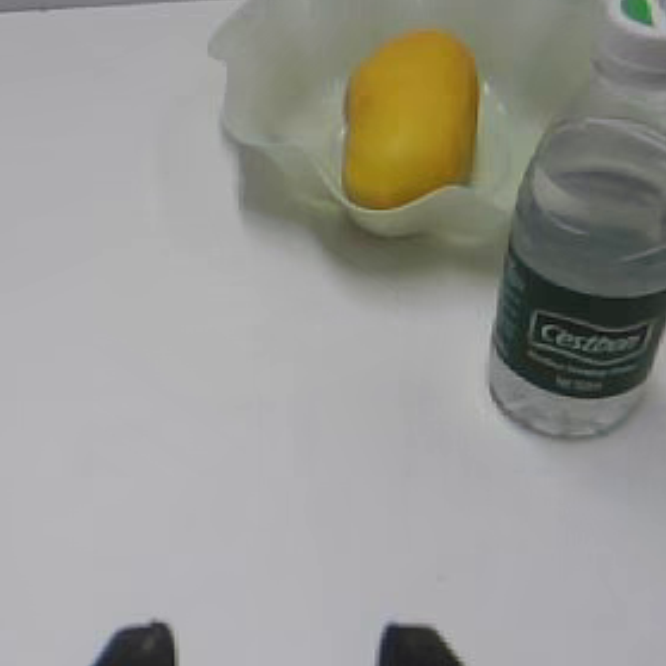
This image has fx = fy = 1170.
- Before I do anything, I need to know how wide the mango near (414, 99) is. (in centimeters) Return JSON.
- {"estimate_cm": 5.8}
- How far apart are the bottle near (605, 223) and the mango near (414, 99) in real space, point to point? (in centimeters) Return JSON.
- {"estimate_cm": 16.6}
